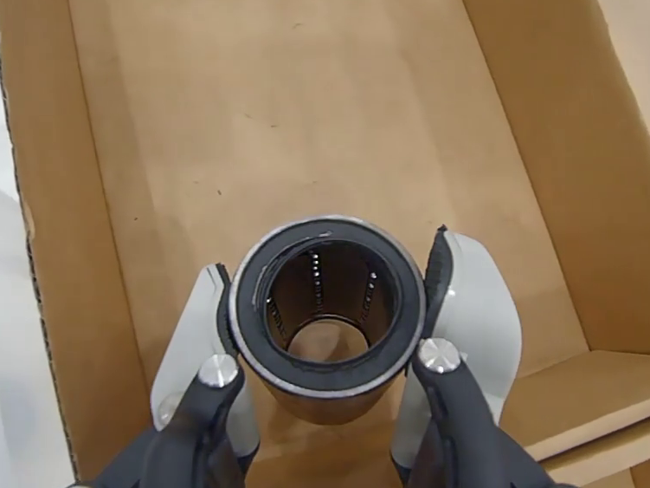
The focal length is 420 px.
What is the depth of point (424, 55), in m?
0.215
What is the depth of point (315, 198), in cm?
19.8
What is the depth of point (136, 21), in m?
0.205
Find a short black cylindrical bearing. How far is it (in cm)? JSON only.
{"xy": [323, 375], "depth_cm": 9.8}
